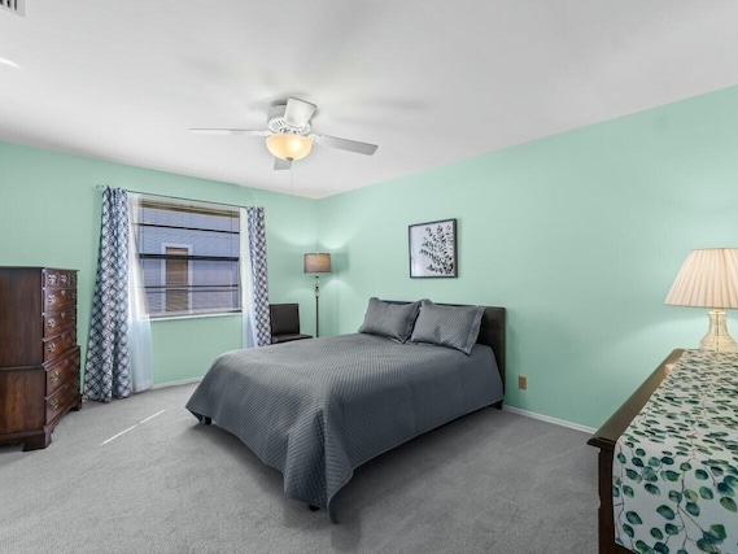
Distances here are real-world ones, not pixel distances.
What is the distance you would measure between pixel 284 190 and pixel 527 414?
12.8 feet

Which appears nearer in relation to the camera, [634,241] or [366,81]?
[366,81]

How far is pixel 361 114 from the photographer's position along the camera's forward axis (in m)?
2.70

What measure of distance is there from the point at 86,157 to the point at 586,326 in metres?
4.87

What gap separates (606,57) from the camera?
2022 millimetres

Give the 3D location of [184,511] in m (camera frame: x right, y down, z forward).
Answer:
(-0.98, 1.25, 1.91)

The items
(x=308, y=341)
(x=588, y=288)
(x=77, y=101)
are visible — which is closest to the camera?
(x=77, y=101)

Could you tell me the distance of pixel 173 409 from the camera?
11.1ft

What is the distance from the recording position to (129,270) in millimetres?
3828

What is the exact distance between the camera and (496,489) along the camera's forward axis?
213cm

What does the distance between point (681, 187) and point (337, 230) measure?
3.72 m

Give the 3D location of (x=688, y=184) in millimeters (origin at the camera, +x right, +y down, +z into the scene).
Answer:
(2155, -624, 2499)

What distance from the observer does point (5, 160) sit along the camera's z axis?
10.3ft

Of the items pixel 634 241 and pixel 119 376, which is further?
pixel 119 376

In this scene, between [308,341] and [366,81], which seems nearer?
[366,81]

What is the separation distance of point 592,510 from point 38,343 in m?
3.73

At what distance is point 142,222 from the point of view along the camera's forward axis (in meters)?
3.96

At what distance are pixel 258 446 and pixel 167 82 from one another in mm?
2339

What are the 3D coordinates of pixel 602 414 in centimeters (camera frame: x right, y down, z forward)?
(181, 107, 286)

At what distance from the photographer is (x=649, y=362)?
264 centimetres

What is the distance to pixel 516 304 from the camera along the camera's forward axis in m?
3.36

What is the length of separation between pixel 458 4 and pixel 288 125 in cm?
132

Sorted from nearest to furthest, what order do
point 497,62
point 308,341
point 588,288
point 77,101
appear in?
point 497,62 < point 77,101 < point 588,288 < point 308,341
